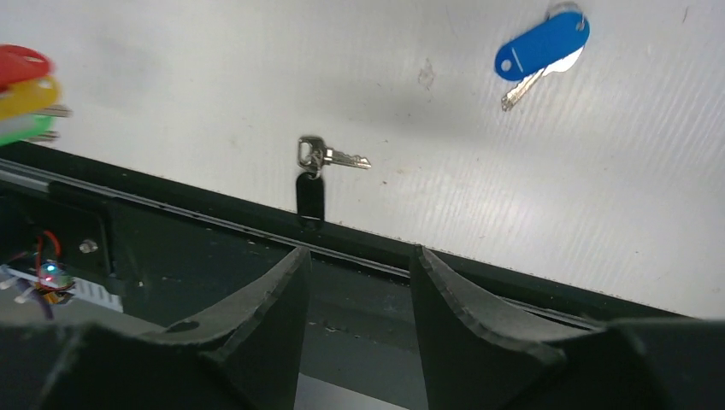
For this image, determine the depth of the table at pixel (513,213). Use inches. 9.6
For the blue-capped key at pixel (538,47) and the black-headed key at pixel (313,176), whose distance to the camera is larger? black-headed key
Check if the spot at pixel (499,95) is closer to camera than the spot at pixel (302,153). (Y/N) Y
The spot at pixel (427,96) or the spot at pixel (253,286): which one is farther away from the camera? spot at pixel (427,96)
Could you estimate how far the spot at pixel (338,115) is from the camera? Use inches. 9.7
Please tell me the depth of the spot at pixel (586,98) as seen from the camera. Use inches. 8.3
What's the camera depth reading for the spot at pixel (543,19)? Use inches. 7.9
Next, the distance between the table at pixel (513,213) and the black-headed key at pixel (313,176). Use inches. 5.5
